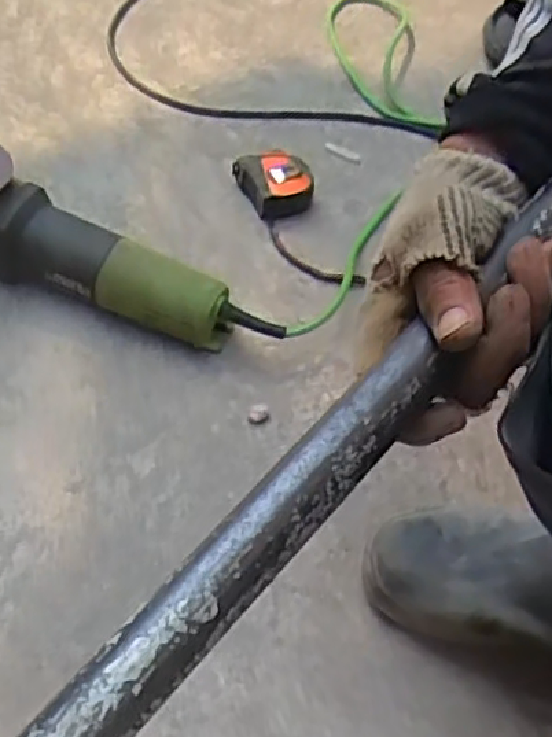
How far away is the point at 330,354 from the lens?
74.5 centimetres

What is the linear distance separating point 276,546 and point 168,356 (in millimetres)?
427

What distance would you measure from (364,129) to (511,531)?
500mm

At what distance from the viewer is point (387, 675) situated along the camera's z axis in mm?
568

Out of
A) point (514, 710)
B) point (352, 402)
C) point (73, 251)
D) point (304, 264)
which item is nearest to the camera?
point (352, 402)

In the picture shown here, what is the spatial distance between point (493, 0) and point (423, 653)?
0.863 metres

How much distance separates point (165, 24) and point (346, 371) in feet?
1.656

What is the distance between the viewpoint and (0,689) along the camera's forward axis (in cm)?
54.6

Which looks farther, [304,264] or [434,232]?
[304,264]

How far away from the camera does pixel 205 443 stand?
2.203 feet

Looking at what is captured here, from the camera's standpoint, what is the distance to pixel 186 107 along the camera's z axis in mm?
920

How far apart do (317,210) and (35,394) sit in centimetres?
34.2

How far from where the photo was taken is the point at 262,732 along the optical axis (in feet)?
1.827

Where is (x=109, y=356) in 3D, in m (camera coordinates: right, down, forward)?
(-0.143, -0.010, 0.721)

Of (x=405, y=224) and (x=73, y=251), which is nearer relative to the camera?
(x=405, y=224)

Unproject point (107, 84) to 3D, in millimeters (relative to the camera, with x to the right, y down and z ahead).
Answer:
(-182, -306, 929)

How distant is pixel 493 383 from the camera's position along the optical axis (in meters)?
0.382

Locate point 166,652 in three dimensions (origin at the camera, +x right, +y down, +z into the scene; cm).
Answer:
(-3.8, 10.0, 29.0)

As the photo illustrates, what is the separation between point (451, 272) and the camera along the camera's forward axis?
0.358 meters

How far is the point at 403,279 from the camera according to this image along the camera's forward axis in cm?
37.6

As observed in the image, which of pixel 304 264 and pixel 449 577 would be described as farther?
pixel 304 264

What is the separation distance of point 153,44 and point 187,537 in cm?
59.9

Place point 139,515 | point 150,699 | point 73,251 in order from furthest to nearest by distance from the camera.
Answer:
point 73,251 → point 139,515 → point 150,699
